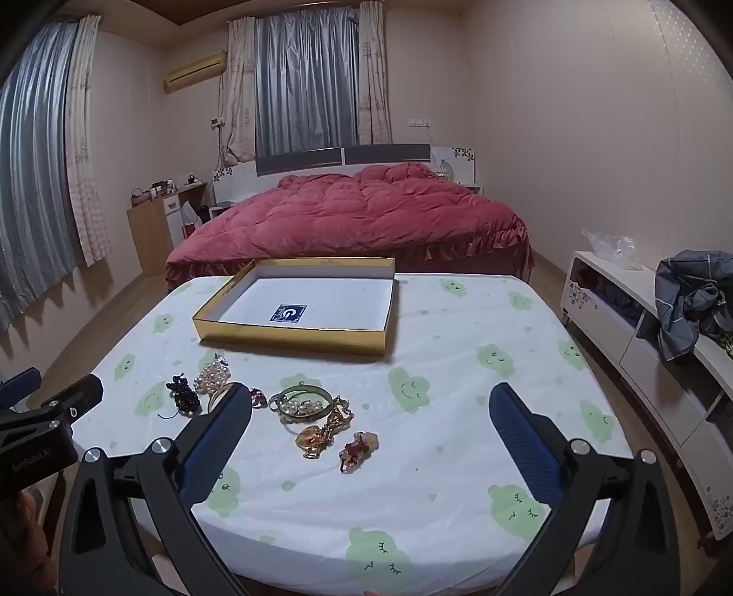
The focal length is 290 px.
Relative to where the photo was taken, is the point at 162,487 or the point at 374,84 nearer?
the point at 162,487

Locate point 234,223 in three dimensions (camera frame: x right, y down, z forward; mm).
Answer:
(-675, -389, 1329)

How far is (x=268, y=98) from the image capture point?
2.390 m

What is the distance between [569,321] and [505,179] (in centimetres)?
154.7

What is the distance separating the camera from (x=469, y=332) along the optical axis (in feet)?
1.263

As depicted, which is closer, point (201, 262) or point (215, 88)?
point (201, 262)

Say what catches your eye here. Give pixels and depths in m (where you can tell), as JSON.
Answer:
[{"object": "red hair clip", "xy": [357, 449], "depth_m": 0.233}, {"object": "black bead bracelet", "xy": [183, 399]}, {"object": "white low cabinet", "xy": [649, 349]}, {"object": "pearl bracelet", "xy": [211, 377]}, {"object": "open gold box", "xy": [294, 337], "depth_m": 0.364}, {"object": "table", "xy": [439, 461], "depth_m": 0.216}]

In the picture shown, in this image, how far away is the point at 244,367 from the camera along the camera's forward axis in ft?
1.122

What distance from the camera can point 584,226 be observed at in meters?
1.319

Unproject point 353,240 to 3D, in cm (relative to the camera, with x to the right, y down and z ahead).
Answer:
(-5.2, -22.3, 110.7)

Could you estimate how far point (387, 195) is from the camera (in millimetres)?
1458

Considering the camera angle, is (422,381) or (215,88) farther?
(215,88)

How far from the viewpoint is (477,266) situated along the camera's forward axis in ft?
3.906

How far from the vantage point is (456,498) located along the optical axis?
0.594 ft

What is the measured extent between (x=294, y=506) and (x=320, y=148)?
308.4 cm

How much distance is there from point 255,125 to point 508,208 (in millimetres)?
2672

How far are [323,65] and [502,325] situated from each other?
321.5cm

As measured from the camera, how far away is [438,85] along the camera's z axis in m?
2.378
